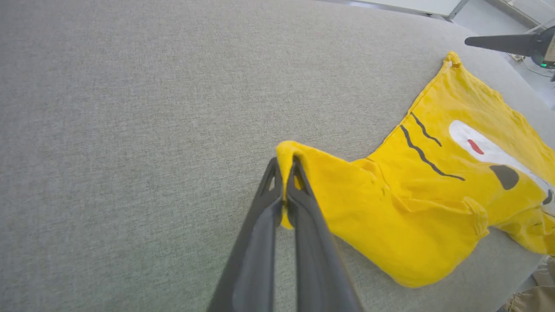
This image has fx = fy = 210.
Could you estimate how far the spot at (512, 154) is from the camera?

~0.254 m

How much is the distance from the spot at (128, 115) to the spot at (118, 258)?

~0.102 m

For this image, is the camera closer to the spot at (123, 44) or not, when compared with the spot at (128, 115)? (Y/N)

N

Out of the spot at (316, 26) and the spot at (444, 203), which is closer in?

The spot at (444, 203)

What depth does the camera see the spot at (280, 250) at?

~0.149 m

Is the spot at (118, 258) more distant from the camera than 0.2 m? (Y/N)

N

